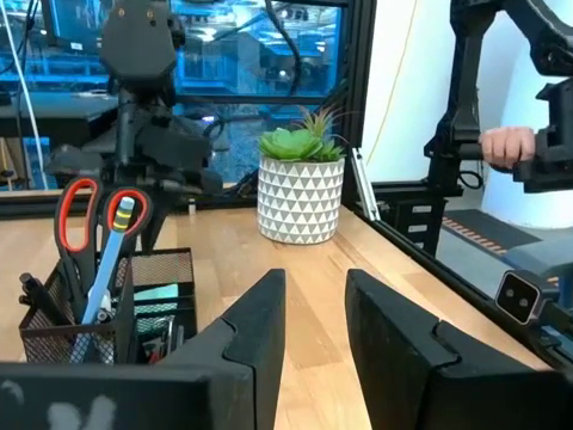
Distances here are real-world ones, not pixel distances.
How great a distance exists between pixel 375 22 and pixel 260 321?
739mm

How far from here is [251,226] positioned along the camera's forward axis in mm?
654

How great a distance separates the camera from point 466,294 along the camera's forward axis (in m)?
0.47

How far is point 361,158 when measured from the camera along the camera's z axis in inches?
29.15

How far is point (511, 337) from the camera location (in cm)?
39.9

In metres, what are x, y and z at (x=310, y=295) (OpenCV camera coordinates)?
(0.028, 0.095, 0.455)

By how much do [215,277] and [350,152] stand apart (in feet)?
1.28

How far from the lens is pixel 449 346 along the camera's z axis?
6.2 cm

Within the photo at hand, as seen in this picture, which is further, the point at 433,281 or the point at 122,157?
the point at 433,281

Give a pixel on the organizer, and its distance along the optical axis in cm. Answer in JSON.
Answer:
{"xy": [116, 323], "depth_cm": 23.3}

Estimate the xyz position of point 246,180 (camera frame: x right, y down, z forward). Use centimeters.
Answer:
(-7.6, -6.4, 73.1)

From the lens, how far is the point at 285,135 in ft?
1.89

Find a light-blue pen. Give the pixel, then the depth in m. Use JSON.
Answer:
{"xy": [110, 269], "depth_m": 0.219}

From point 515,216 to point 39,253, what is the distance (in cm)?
271.6

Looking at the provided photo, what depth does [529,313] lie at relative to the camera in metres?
0.40

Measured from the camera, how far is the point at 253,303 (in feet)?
0.26

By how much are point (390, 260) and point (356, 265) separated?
0.184ft

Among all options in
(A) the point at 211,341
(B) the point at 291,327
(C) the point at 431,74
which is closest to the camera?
(A) the point at 211,341

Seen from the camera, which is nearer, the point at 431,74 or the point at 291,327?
the point at 291,327
